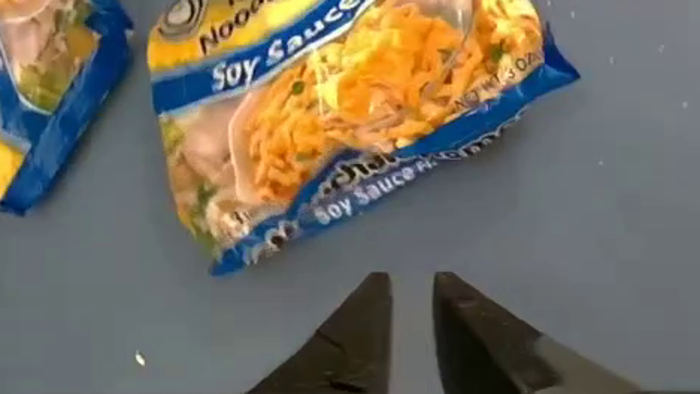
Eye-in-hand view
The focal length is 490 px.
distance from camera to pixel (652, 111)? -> 12.9 centimeters
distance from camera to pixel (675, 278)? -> 11.9 centimeters
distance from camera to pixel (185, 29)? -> 17.5 centimeters
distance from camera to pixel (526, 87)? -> 12.4 centimeters
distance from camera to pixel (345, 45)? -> 14.1 centimeters
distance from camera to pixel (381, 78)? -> 13.5 centimeters
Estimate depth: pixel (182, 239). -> 19.6 centimeters
